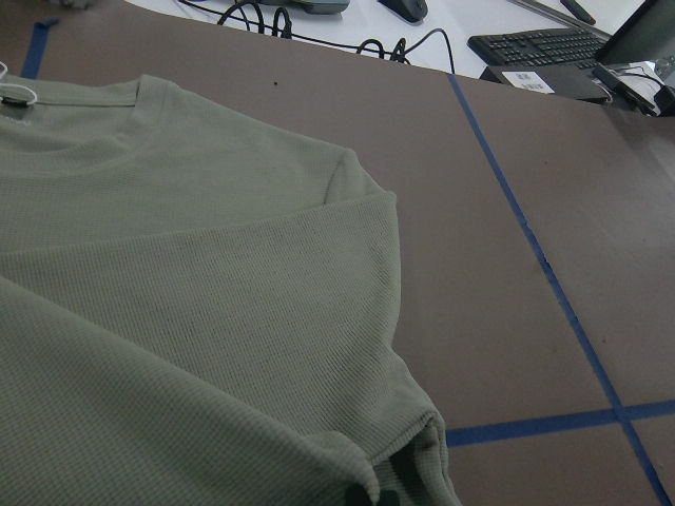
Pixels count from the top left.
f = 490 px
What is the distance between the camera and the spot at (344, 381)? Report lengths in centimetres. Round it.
It's 29 cm away.
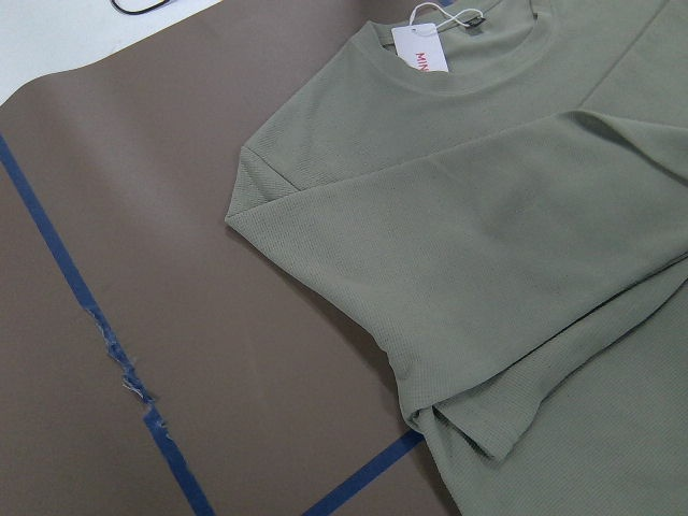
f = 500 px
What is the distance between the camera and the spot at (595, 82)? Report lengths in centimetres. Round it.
It's 44 cm away.
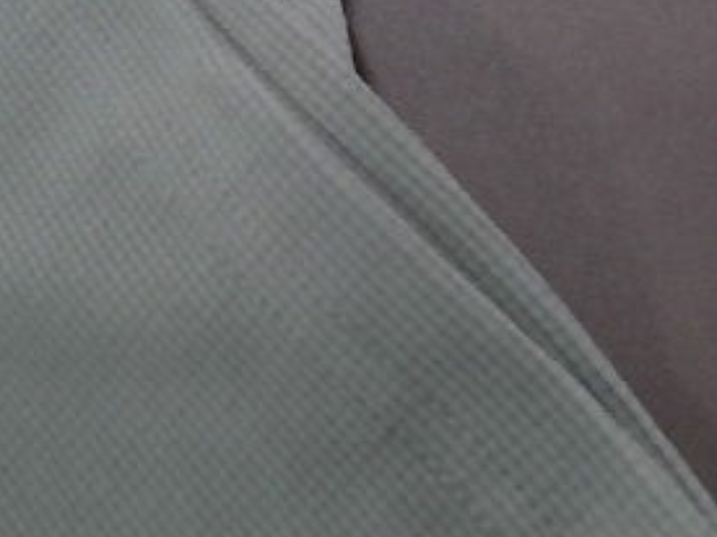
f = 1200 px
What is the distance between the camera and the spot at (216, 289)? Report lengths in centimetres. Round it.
It's 18 cm away.
